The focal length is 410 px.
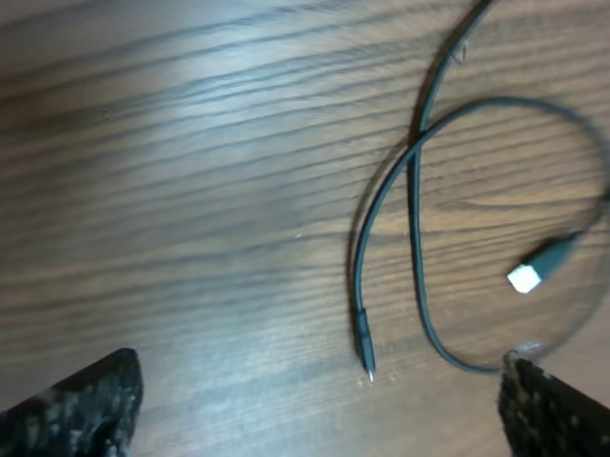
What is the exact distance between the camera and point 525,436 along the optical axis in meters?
0.082

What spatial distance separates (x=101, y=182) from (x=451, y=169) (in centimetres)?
15.3

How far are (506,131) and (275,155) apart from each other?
121mm

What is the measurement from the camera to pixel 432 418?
25.0cm

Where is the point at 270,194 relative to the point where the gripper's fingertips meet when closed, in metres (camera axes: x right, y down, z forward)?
(-0.018, -0.048, 0.077)

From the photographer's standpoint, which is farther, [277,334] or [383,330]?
[383,330]

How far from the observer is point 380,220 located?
0.194 metres

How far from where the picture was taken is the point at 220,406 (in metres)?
0.196

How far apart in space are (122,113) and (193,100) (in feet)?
0.080

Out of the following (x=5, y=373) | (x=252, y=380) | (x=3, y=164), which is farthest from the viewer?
(x=252, y=380)

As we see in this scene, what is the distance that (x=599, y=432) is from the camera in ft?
0.199

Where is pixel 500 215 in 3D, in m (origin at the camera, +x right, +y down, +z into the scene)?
(0.106, -0.007, 0.218)

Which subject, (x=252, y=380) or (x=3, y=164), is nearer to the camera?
(x=3, y=164)

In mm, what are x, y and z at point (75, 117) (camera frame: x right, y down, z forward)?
(-77, -37, 142)

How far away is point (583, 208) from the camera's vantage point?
9.42 inches

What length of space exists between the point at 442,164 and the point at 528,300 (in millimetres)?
116

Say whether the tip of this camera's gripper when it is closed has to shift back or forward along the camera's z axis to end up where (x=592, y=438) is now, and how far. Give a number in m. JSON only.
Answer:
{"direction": "back", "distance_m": 0.033}

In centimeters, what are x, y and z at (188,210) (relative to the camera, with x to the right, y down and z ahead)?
(-4.5, -0.7, 16.4)

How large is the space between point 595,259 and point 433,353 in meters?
0.129

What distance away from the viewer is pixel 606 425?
0.200 ft

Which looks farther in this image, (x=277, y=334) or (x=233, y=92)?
(x=277, y=334)

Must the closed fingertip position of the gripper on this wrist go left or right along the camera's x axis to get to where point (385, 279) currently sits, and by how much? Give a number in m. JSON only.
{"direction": "right", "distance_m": 0.037}

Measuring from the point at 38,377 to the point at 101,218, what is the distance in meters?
0.069

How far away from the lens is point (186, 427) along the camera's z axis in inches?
7.60

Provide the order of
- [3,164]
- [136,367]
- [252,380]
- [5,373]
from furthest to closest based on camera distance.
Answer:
[252,380], [5,373], [3,164], [136,367]

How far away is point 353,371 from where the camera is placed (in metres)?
0.217

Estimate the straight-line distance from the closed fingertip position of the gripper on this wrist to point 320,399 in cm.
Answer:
13.2
